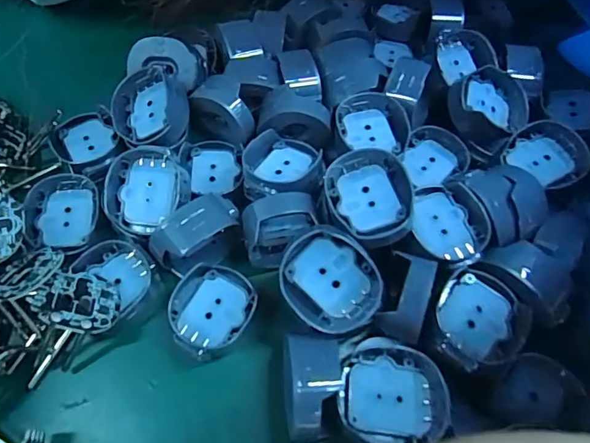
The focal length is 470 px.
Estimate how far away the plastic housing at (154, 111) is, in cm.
17.3
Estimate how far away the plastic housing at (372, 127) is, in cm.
16.9
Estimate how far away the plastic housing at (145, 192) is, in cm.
15.9
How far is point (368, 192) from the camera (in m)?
0.138
